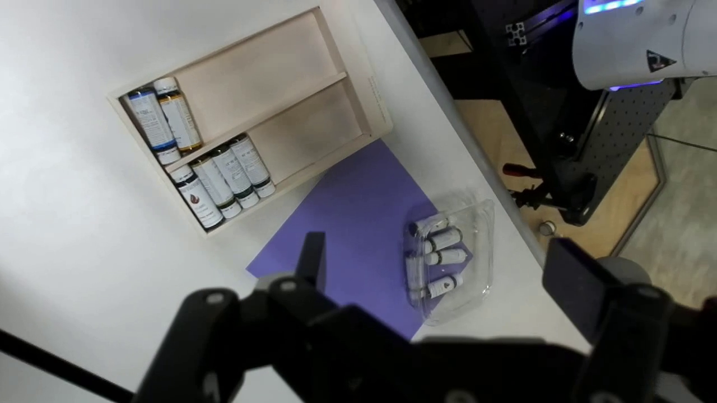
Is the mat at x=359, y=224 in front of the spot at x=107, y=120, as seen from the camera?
no
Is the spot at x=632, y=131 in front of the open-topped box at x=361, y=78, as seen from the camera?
no
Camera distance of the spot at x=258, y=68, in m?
about 0.485 m
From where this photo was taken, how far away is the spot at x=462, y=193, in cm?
about 70.2 cm
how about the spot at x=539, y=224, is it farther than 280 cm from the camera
no
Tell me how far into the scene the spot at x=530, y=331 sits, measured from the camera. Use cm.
about 89.7 cm
